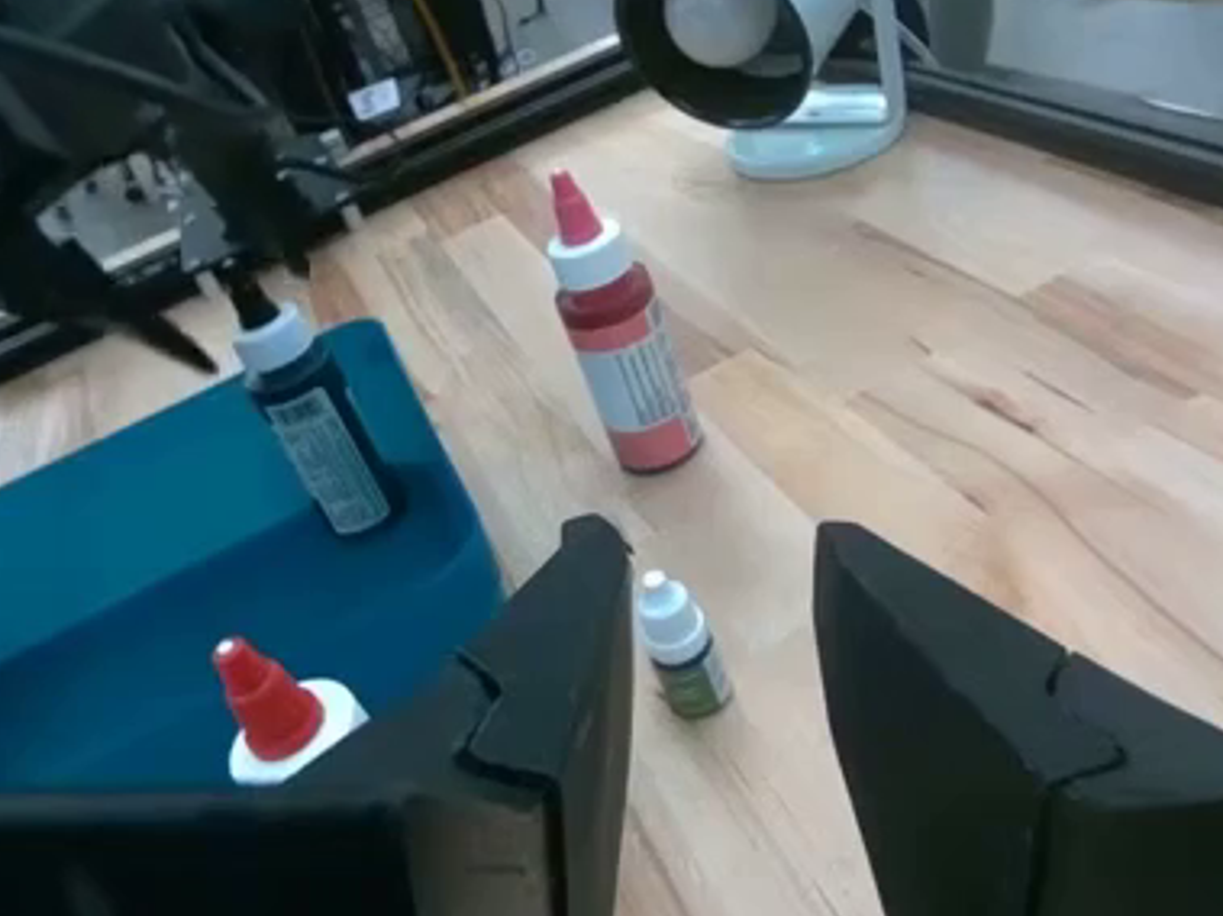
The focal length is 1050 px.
If an editor dragged the two together until they overlapped, respecting occlusion by depth, which of the red-topped bottle at (x=608, y=308) or the red-tipped bottle at (x=292, y=714) would stay fully visible? The red-tipped bottle
If you subtract the horizontal image position of the red-topped bottle at (x=608, y=308) from that of the red-tipped bottle at (x=292, y=714), measured from the left edge, is the result positive? No
Looking at this photo directly, which side of the picture is the red-tipped bottle at (x=292, y=714) on, right or left? Left
Would the red-topped bottle at (x=608, y=308) take up less of the picture if it were relocated to the red-tipped bottle at (x=292, y=714)'s position? No
